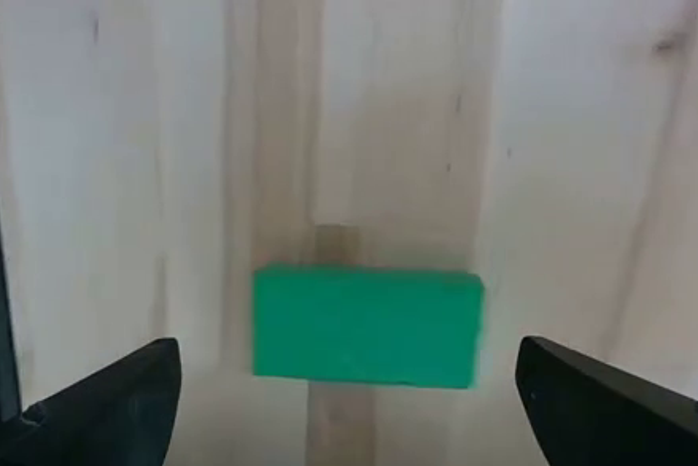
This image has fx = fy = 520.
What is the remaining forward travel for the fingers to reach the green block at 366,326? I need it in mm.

Estimated 28 mm.

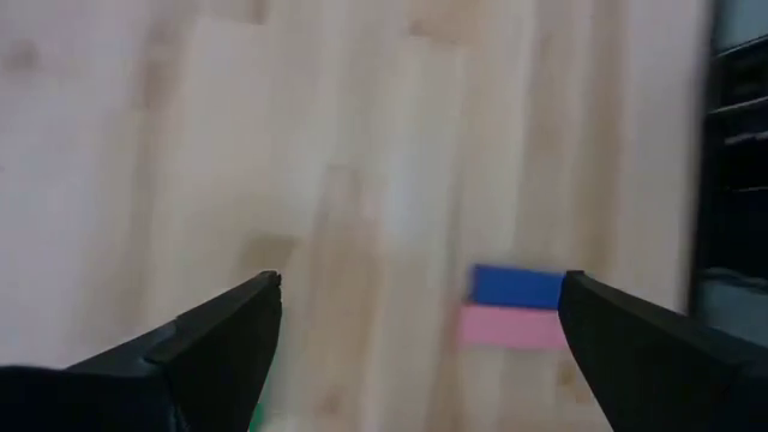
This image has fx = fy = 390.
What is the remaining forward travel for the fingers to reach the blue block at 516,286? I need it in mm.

Estimated 127 mm.

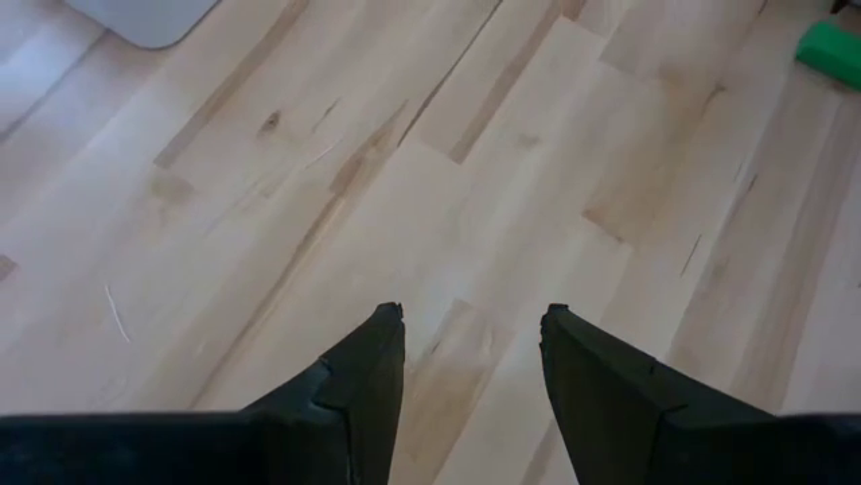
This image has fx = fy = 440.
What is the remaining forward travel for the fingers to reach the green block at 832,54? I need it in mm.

Estimated 265 mm.

